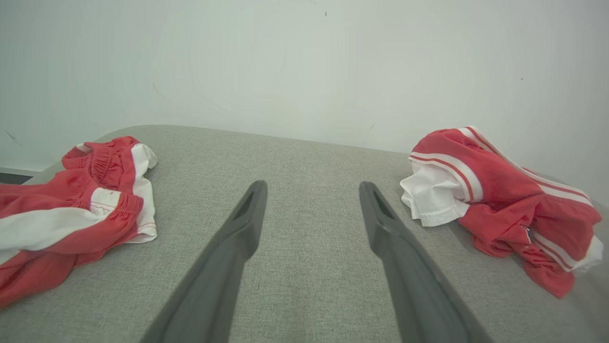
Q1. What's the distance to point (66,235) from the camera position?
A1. 0.162 metres.

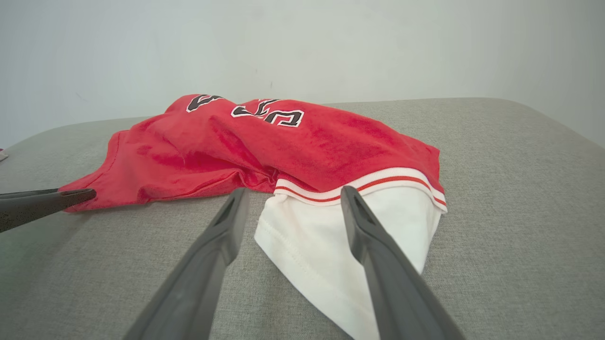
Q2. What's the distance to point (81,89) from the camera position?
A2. 0.643 metres.

